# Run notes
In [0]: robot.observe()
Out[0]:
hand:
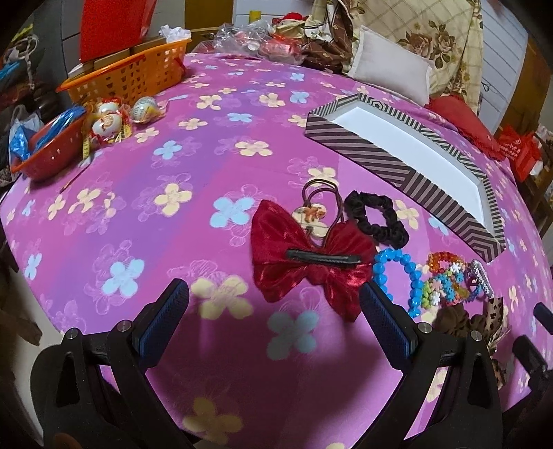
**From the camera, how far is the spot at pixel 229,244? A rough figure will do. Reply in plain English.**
Close to 17 centimetres.

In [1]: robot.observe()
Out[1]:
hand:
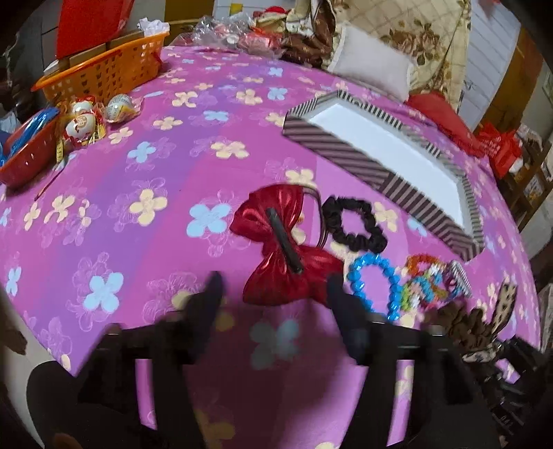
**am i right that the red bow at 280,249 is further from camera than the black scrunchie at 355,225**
nope

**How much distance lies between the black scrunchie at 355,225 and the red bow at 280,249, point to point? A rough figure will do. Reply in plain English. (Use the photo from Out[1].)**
Best guess: 10 centimetres.

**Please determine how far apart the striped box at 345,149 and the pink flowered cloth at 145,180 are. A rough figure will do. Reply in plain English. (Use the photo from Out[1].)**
Looks like 23 centimetres.

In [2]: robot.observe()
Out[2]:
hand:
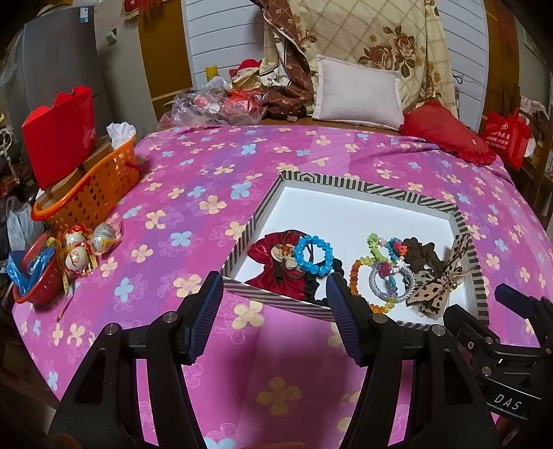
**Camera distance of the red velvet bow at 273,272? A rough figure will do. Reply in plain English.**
24 centimetres.

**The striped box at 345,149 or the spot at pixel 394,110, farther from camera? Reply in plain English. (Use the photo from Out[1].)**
The spot at pixel 394,110 sits farther back.

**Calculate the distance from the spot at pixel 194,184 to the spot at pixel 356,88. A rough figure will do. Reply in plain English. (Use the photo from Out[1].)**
Estimated: 60 centimetres.

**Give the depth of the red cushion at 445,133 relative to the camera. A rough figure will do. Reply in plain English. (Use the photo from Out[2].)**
Around 53 centimetres.

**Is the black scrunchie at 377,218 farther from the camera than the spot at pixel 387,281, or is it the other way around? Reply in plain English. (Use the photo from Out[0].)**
It would be the black scrunchie at 377,218.

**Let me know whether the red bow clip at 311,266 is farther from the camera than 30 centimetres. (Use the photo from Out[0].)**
nope

